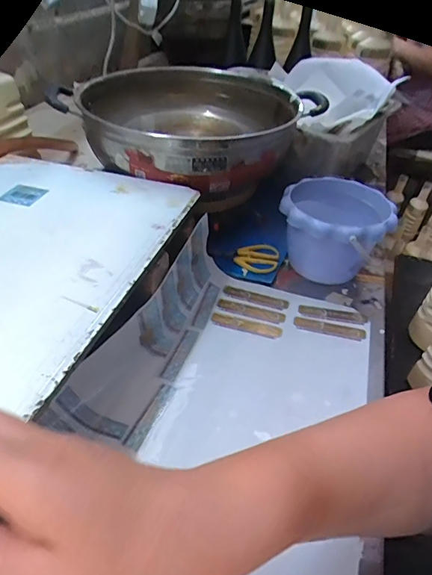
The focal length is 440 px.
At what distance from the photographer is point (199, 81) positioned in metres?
0.787

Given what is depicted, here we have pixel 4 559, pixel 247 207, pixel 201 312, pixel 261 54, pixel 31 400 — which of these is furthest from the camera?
pixel 261 54

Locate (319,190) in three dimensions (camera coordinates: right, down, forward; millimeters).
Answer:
(167, -158, 706)

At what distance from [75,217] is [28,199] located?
0.078 m

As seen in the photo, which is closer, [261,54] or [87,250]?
[87,250]

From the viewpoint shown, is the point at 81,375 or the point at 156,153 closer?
the point at 81,375

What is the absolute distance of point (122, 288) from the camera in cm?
41.5

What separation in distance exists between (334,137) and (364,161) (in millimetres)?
344

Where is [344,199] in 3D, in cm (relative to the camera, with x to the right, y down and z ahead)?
(20.4, -13.9, 69.4)

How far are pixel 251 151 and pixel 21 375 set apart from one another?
1.260 feet

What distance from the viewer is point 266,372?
513mm

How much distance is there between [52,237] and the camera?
0.478 meters

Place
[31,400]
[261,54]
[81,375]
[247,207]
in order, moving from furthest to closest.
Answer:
[261,54] → [247,207] → [81,375] → [31,400]

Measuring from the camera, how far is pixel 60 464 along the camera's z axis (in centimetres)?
17.8

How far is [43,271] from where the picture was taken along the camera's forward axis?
0.428 meters

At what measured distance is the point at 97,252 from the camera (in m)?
0.452

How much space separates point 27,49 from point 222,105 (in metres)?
0.622

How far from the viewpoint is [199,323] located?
568 millimetres

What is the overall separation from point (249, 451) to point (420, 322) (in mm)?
784

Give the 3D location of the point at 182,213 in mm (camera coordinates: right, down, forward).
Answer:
(-40, -88, 519)

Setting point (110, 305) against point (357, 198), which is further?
point (357, 198)

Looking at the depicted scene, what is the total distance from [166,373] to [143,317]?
7.4cm

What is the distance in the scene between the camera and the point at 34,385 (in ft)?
1.082
